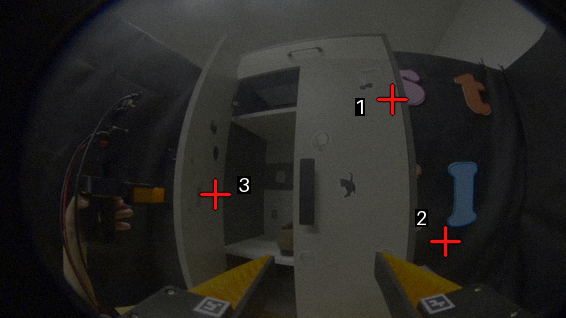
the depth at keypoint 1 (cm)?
Around 38.8 centimeters.
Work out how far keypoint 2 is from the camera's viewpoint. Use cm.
The depth is 52.5 centimeters.
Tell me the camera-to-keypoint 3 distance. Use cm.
Around 50.4 centimeters.
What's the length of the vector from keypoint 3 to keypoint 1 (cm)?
About 53.0 centimeters, straight-line.
